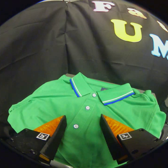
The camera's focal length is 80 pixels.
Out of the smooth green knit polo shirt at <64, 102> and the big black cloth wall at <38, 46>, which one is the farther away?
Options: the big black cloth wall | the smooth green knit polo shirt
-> the big black cloth wall
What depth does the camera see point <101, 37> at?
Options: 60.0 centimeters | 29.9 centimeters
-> 60.0 centimeters
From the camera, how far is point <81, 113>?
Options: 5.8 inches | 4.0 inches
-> 5.8 inches
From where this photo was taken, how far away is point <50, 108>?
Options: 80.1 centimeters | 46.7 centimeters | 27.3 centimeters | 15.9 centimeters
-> 15.9 centimeters
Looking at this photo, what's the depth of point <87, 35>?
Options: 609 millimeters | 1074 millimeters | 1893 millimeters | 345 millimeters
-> 609 millimeters
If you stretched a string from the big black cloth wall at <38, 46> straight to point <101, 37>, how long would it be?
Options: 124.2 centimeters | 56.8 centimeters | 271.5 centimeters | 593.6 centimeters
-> 56.8 centimeters
